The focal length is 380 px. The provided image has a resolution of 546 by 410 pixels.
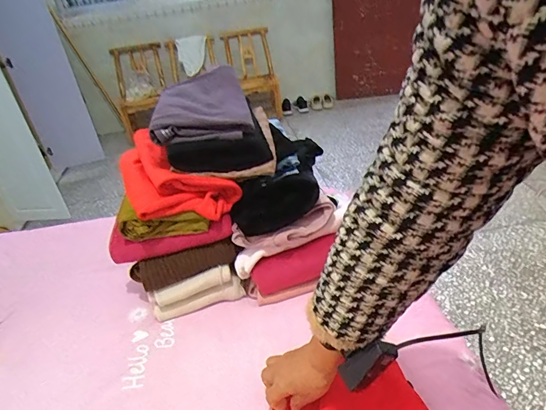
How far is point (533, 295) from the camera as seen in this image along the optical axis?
133.3cm

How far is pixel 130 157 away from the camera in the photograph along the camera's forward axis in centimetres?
76.4

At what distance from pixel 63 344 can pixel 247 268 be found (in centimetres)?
37.7

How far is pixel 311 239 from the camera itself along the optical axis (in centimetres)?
74.2

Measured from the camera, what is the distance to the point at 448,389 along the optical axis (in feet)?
1.85

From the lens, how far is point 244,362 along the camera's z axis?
25.85 inches

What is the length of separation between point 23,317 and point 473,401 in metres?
0.84

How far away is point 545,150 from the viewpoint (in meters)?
0.22

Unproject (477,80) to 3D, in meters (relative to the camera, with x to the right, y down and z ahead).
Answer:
(0.122, -0.074, 0.229)

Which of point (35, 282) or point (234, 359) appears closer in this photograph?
point (234, 359)

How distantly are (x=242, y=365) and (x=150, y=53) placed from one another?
2339 millimetres

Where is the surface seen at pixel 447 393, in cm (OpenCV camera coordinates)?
(25.3, 27.4, 55.9)

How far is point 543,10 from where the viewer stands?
17.4 cm

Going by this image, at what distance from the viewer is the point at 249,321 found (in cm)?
73.3

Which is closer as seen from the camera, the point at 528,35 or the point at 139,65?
the point at 528,35

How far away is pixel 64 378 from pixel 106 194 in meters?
1.74

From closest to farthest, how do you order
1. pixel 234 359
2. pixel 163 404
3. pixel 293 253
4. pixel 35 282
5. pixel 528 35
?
pixel 528 35, pixel 163 404, pixel 234 359, pixel 293 253, pixel 35 282

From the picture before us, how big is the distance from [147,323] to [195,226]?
21.9cm

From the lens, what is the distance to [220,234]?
0.74 m

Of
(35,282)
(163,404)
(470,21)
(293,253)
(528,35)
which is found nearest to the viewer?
(528,35)

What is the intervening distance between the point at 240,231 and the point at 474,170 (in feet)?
1.67

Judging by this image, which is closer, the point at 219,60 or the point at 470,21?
the point at 470,21

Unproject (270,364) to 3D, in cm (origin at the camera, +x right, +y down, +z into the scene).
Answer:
(-0.4, 23.6, 57.0)
